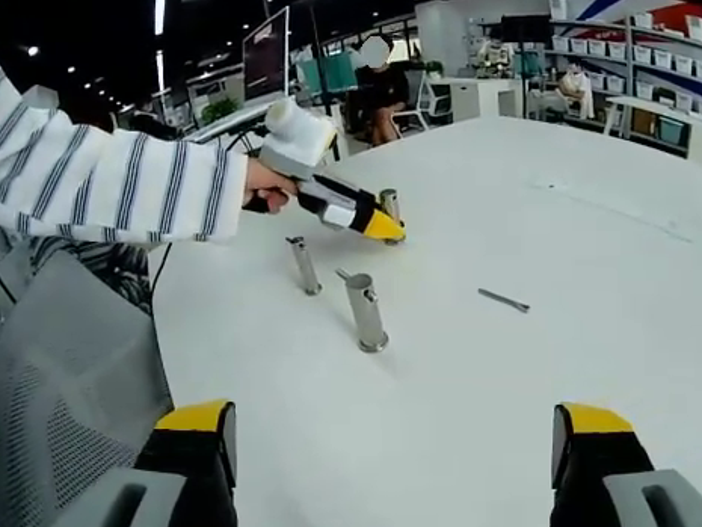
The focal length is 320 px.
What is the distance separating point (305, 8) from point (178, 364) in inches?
83.55

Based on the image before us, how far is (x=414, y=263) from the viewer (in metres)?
0.342

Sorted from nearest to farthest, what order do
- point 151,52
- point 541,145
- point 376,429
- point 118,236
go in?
point 376,429 < point 118,236 < point 541,145 < point 151,52

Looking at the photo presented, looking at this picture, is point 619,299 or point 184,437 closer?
point 184,437

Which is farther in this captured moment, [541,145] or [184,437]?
[541,145]

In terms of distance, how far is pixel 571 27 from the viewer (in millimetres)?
2977

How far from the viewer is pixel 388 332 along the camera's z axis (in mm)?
267

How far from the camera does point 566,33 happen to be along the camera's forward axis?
10.150 feet

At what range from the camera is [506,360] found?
214mm

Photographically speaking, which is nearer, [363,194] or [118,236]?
[118,236]

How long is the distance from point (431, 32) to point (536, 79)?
2556mm

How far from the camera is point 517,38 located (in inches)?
105.97

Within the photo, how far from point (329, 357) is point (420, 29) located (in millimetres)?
6451

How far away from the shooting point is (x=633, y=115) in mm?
2727

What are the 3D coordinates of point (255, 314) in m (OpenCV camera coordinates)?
(-0.100, 0.053, 0.323)

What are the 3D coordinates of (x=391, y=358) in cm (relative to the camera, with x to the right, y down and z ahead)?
(3.2, 7.5, 24.3)

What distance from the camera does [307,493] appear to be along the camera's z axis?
0.162m

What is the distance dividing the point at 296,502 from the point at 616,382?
0.783 ft

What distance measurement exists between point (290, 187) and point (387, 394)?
227mm

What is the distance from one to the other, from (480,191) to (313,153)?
11.55 inches

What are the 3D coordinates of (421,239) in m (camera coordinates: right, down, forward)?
(0.086, -0.029, 0.381)

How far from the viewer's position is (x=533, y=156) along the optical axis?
1.918 ft

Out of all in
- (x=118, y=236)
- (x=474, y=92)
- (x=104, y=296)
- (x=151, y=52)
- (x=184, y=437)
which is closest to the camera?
(x=184, y=437)
